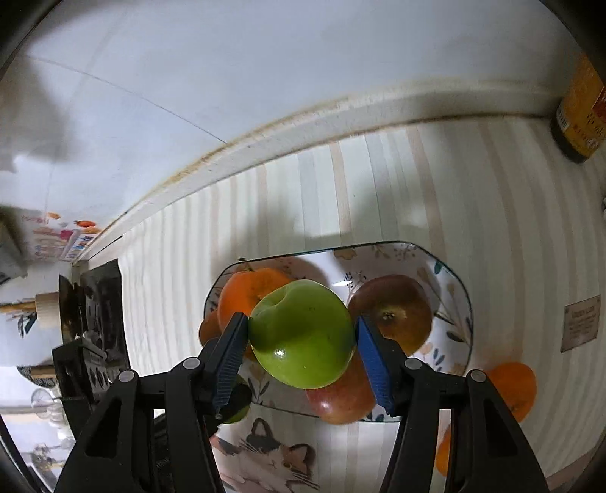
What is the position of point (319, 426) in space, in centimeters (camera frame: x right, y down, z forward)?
(2.1, 18.9, 21.3)

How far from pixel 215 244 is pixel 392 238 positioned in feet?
0.714

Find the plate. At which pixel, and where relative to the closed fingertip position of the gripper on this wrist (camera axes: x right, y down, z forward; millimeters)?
(451, 273), offset (111, -25, 20)

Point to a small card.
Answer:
(581, 322)

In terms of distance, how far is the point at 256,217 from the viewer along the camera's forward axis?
26.8 centimetres

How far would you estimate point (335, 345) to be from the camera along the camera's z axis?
0.101 meters

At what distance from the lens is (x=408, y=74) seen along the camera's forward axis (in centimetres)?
14.0

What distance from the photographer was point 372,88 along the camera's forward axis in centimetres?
16.4

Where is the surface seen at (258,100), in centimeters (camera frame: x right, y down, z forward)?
(-3.9, -14.4, 17.7)

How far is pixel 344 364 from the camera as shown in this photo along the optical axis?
4.19 inches

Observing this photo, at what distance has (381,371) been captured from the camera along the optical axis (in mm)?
73

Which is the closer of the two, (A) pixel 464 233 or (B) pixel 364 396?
(B) pixel 364 396

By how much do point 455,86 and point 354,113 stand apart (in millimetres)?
106

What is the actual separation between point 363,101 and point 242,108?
0.113 metres

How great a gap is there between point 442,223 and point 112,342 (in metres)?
0.763

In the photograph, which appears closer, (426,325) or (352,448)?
(426,325)

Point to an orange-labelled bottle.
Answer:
[583,110]

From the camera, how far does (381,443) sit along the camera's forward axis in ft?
0.592

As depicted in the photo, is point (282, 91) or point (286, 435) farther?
point (286, 435)

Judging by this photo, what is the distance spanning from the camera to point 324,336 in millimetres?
100
